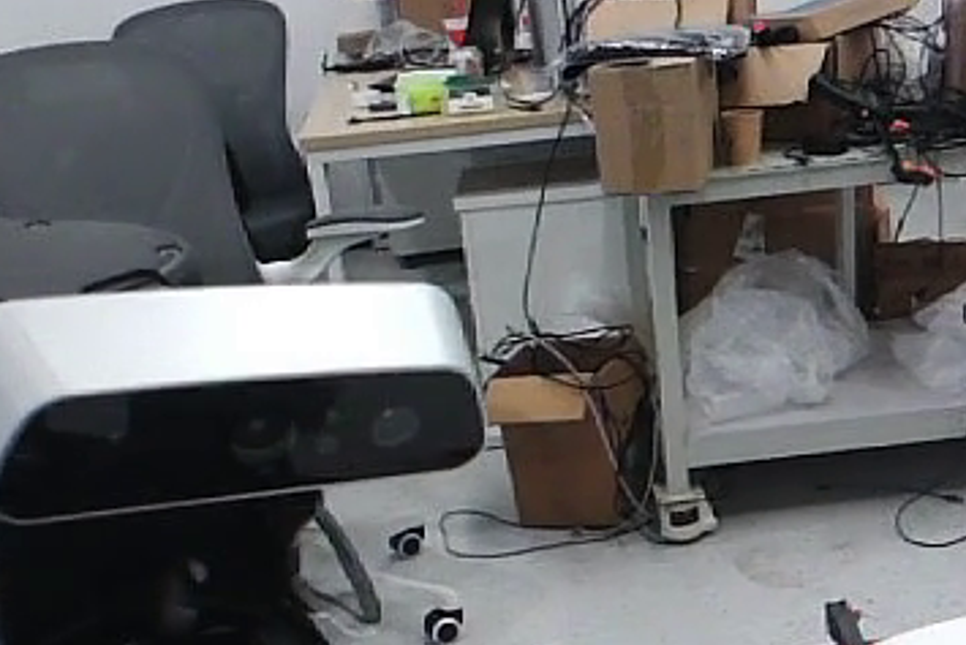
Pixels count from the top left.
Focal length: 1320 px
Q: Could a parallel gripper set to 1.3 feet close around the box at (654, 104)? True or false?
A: true
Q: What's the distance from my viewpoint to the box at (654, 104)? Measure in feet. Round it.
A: 7 feet
